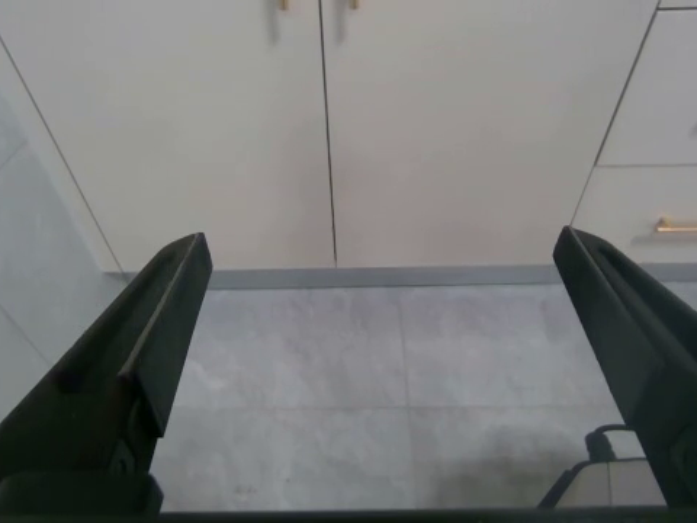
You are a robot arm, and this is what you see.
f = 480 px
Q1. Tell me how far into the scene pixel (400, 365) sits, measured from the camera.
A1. About 85.8 cm from the camera.

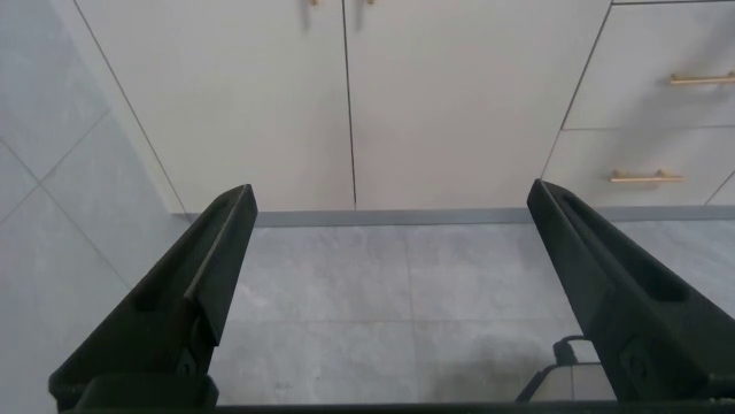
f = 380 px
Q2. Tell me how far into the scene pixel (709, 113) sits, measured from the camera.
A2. About 70.9 cm from the camera.

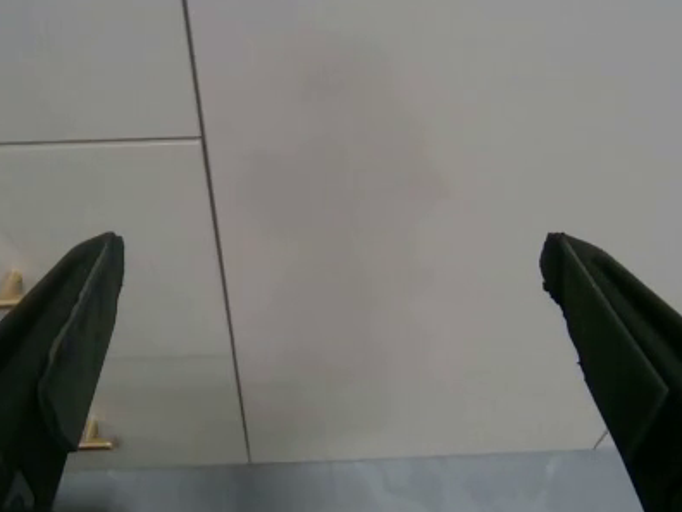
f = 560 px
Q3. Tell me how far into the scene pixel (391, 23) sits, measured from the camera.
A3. About 31.8 cm from the camera.

